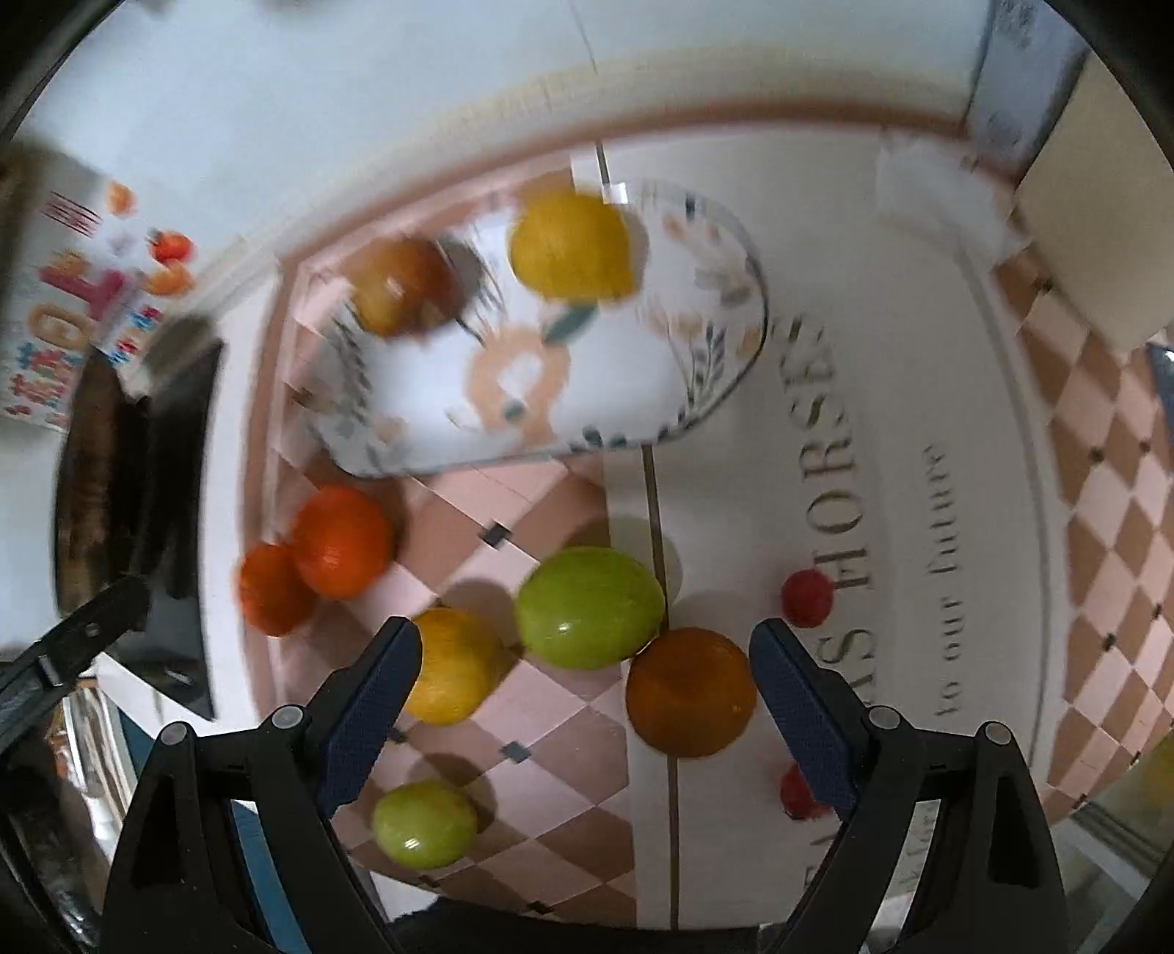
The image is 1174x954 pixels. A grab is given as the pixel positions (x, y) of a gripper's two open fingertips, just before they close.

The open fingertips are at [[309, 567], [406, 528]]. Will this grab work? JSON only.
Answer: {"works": true}

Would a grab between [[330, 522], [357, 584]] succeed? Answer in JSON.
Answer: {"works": false, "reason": "too_narrow"}

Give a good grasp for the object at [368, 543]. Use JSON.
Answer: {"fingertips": [[341, 474], [371, 616]]}

